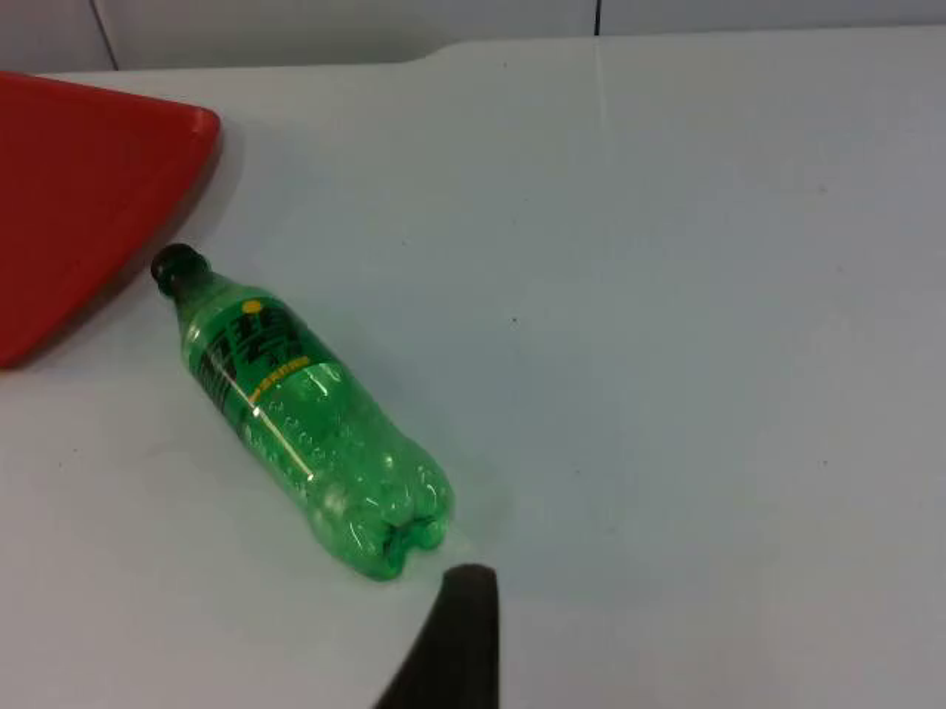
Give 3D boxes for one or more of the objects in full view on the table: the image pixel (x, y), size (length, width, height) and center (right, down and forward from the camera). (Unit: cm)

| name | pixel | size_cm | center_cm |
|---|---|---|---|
| green plastic bottle | [367, 491] | [23.8, 5.9, 5.6] | [-10.5, 2.0, 46.8] |

